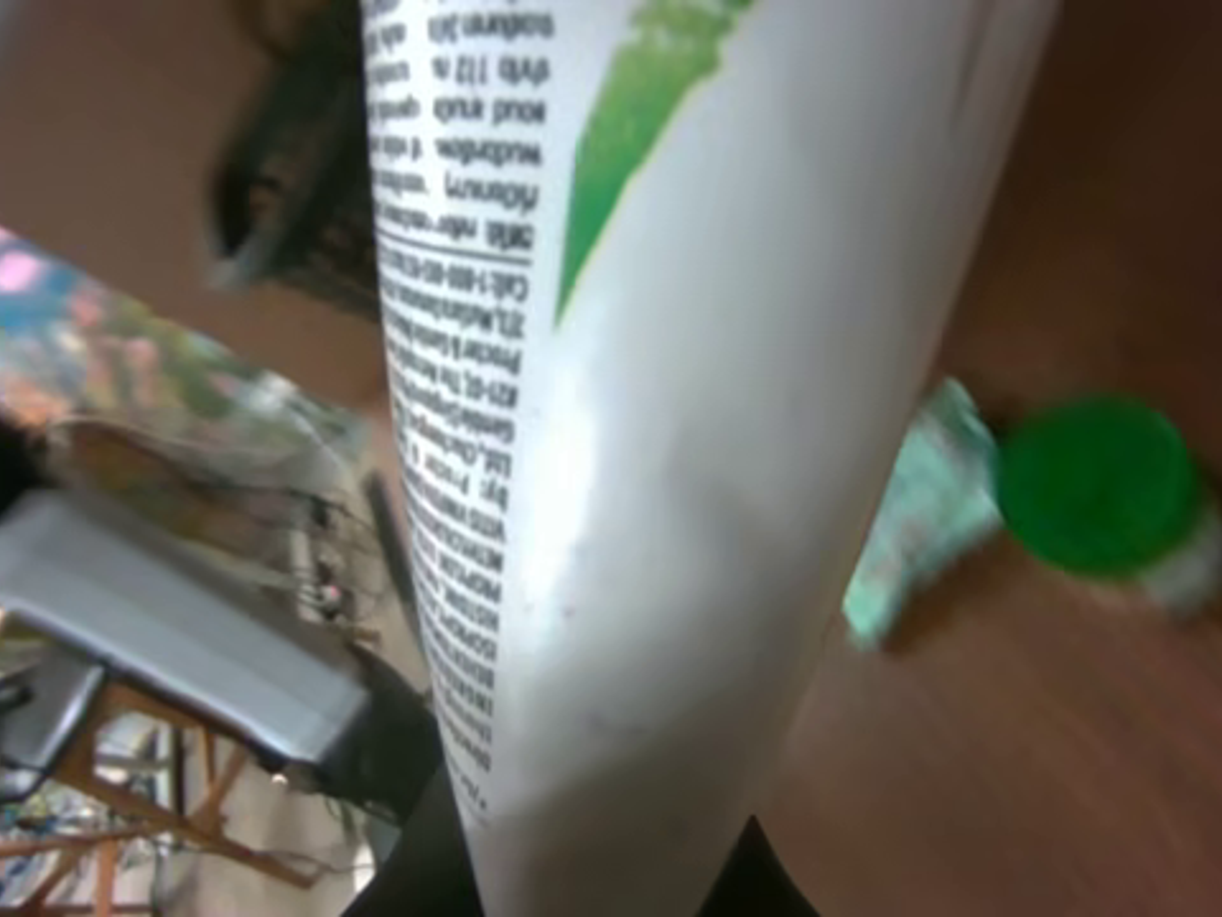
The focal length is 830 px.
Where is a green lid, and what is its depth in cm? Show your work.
Position in the image: (1098, 485)
Endpoints: (1065, 407), (1132, 572)
Size in the image = √((1132 - 1065)² + (572 - 407)²) = 178 px
True size ≈ 6.5 cm
Distance from the camera = focal length × true size / size in the image = 830 × 6.5 / 178 = 30.3 cm
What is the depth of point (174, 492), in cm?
242.0
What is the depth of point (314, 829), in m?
2.081
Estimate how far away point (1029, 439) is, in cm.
32.2
